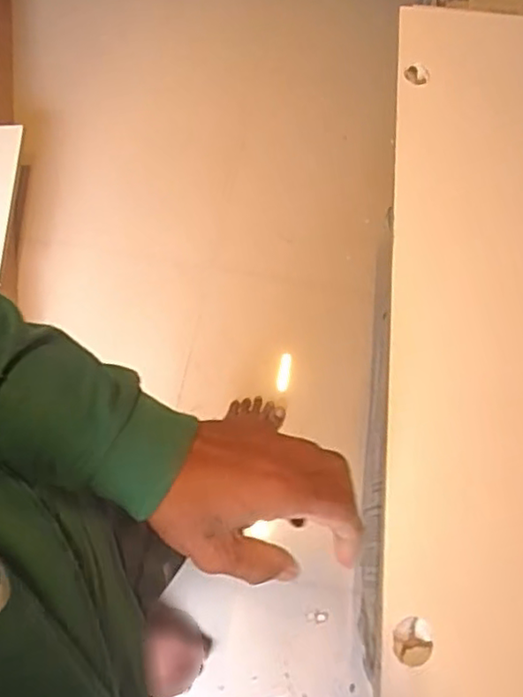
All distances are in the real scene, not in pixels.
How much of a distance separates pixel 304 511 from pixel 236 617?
898mm

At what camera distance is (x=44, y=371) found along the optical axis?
1.193ft

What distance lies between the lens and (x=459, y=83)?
1.896 feet

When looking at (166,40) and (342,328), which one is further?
(166,40)

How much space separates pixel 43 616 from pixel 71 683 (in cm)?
3.5

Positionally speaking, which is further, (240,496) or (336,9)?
(336,9)

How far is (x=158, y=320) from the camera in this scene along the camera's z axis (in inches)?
61.24

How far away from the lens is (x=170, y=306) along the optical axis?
1.555 m

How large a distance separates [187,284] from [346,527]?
1185 mm

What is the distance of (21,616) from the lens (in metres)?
0.341

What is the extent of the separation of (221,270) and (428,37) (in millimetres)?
973

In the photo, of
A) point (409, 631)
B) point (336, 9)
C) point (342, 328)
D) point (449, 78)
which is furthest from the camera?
point (336, 9)

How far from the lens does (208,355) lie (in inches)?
60.47

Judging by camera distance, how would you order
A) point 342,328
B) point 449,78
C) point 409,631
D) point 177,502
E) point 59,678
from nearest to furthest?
point 59,678, point 177,502, point 409,631, point 449,78, point 342,328

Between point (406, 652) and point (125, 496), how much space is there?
21.3 centimetres

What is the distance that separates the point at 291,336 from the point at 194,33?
1.093m

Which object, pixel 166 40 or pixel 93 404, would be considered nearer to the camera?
pixel 93 404

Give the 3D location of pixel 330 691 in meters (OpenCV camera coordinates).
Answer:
(0.126, 0.568, 1.160)

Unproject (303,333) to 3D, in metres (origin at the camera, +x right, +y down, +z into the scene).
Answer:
(0.103, -0.046, 1.448)

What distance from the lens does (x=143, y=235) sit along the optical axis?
1563 millimetres

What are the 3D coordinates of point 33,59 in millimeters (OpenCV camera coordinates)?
(-726, -925, 1852)

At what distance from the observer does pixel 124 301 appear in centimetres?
155.9

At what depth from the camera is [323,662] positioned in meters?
1.172
